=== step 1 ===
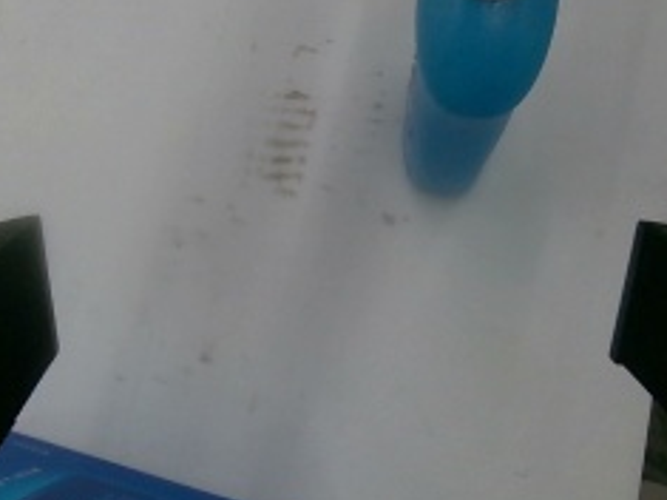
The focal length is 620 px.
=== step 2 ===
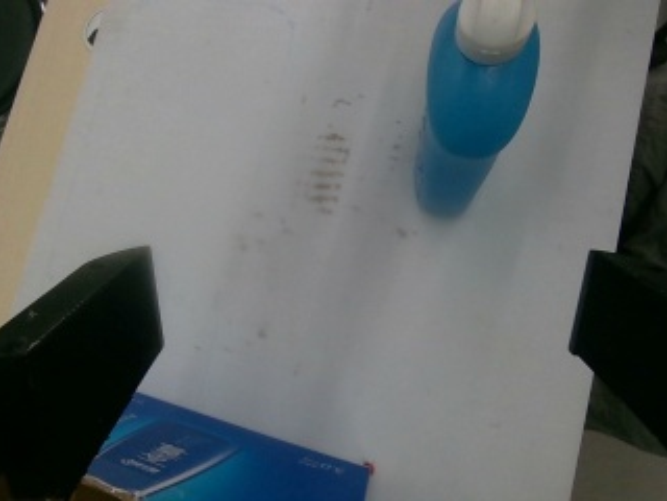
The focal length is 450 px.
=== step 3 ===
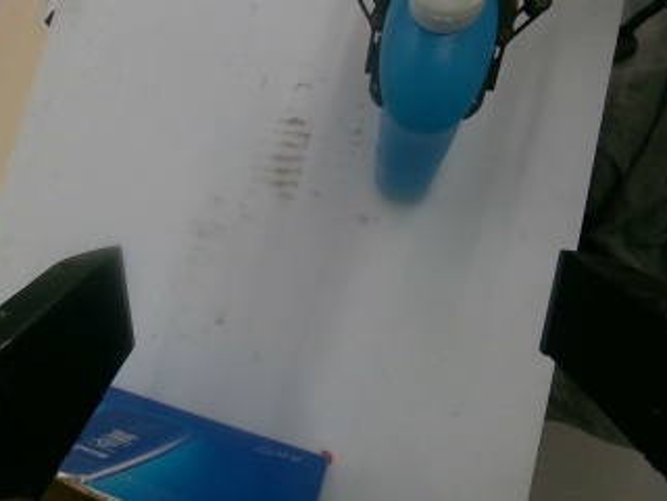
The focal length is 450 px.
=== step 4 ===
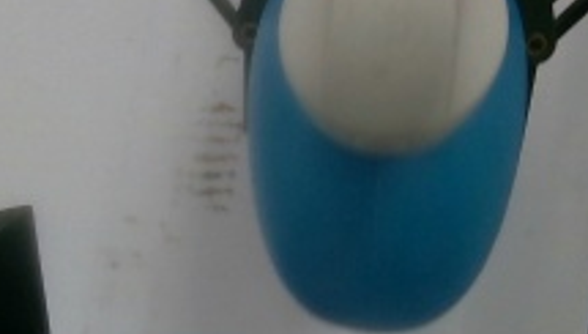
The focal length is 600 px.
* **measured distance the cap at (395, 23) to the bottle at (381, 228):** 39 mm
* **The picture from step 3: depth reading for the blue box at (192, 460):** 264 mm
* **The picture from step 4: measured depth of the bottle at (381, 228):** 110 mm
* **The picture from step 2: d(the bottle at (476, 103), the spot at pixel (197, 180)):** 267 mm
